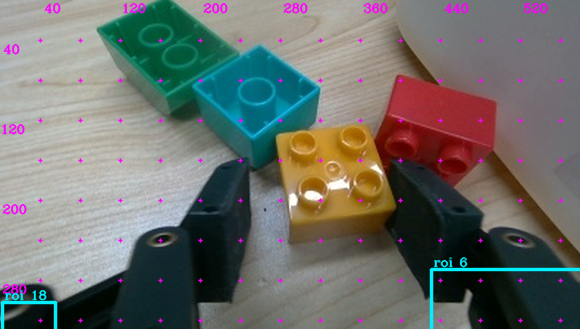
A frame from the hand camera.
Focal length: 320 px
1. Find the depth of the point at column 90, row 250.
Roughly 102 mm
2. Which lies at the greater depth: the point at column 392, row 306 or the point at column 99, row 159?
The point at column 99, row 159
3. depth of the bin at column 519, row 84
Roughly 95 mm
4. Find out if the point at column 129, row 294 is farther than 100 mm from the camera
Nope
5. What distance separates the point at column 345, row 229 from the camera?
Roughly 101 mm
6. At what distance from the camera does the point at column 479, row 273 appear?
Roughly 64 mm
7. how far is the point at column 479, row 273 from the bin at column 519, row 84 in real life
Roughly 63 mm
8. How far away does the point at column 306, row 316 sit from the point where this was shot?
Roughly 94 mm
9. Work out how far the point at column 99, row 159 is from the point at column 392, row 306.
Roughly 114 mm
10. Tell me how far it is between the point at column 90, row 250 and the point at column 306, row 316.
Roughly 72 mm
